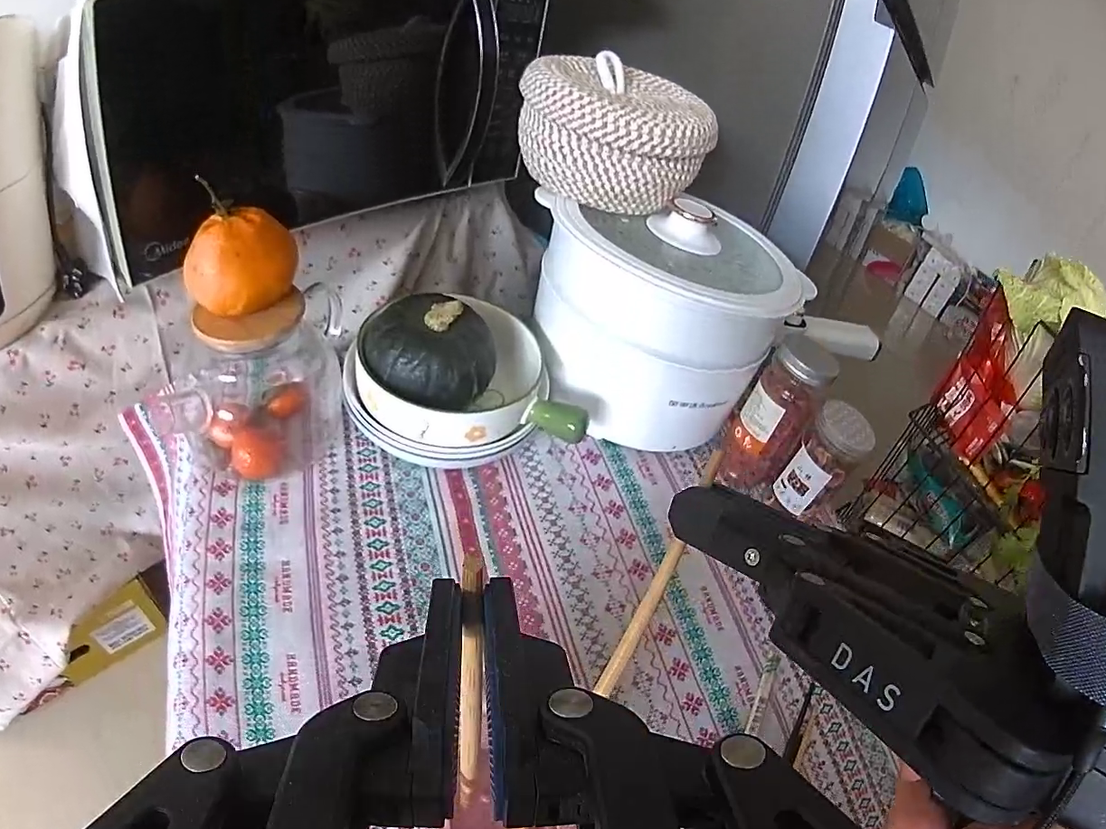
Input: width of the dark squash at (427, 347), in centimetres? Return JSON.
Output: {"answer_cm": 10.7}
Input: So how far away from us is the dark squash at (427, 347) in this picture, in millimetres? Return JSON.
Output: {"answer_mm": 404}
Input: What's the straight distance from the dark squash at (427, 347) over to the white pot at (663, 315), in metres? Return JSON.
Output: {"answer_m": 0.177}
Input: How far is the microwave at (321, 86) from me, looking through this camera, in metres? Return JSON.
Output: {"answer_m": 0.386}
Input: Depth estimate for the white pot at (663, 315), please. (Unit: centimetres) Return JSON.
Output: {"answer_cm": 38.5}
